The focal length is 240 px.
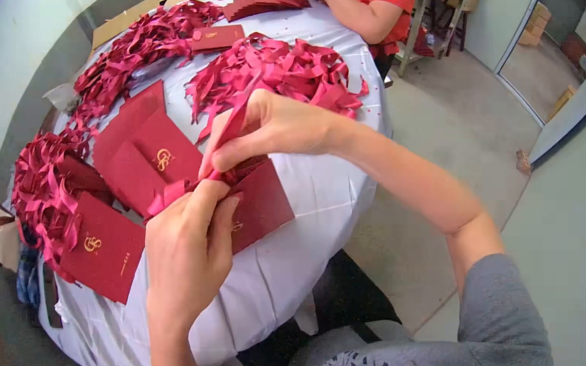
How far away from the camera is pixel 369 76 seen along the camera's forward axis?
429 millimetres

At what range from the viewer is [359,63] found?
45.0 cm

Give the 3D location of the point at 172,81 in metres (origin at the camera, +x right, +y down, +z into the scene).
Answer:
(-0.310, -0.258, 0.503)

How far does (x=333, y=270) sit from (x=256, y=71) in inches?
18.39

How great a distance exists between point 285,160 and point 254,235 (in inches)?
4.91

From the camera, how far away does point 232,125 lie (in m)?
0.166

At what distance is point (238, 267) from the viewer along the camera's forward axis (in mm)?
292

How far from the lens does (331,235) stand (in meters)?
0.308

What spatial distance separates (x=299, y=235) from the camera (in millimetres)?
311

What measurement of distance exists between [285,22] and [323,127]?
0.555m

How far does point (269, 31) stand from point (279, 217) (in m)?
0.509

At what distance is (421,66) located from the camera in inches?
86.34

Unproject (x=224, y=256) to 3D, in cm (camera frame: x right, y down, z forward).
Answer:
(-5.3, 5.6, 17.1)

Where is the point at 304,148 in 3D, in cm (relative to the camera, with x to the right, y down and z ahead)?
(1.0, -2.9, 19.5)

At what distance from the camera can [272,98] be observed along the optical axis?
0.611ft

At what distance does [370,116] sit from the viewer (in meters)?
0.382
